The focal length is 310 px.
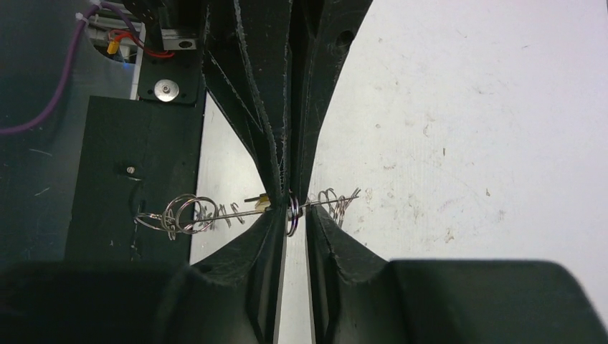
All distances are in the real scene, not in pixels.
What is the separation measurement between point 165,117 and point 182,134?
2.9 centimetres

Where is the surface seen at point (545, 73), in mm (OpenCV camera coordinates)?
(421, -169, 530)

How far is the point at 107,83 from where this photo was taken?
1.248 ft

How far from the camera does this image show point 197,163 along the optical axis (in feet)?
1.268

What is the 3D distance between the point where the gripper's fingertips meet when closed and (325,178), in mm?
272

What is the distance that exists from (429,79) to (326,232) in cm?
44.9

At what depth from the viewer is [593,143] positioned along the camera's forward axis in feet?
1.735

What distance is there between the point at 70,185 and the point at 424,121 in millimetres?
472

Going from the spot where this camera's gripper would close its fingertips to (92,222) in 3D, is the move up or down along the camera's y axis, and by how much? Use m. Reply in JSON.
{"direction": "down", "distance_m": 0.040}

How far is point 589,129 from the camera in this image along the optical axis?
53.2 cm

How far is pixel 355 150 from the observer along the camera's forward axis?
435mm

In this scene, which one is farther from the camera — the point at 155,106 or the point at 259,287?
the point at 155,106

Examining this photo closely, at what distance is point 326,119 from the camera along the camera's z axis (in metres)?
0.433

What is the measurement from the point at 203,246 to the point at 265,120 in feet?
0.970

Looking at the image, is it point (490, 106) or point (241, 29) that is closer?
point (241, 29)

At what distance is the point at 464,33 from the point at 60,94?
0.588 metres

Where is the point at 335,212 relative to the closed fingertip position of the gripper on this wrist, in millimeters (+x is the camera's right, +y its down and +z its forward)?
(47, 36, 264)

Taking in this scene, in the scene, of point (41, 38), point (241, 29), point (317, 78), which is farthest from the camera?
point (41, 38)

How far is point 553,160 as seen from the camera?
50.5cm

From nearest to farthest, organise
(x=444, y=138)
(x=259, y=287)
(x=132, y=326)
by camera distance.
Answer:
(x=132, y=326) → (x=259, y=287) → (x=444, y=138)

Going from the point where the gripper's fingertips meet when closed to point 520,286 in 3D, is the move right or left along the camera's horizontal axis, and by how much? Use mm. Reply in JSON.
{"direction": "right", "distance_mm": 26}

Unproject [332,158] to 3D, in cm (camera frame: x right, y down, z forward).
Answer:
(4.2, -1.7, 42.6)

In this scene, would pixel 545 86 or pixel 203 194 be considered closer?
pixel 203 194

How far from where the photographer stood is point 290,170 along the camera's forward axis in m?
0.139

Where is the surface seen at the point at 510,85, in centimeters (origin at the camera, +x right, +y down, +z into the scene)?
(34.6, -14.2, 51.0)

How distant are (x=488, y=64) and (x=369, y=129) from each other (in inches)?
9.77

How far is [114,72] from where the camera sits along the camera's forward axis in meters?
0.384
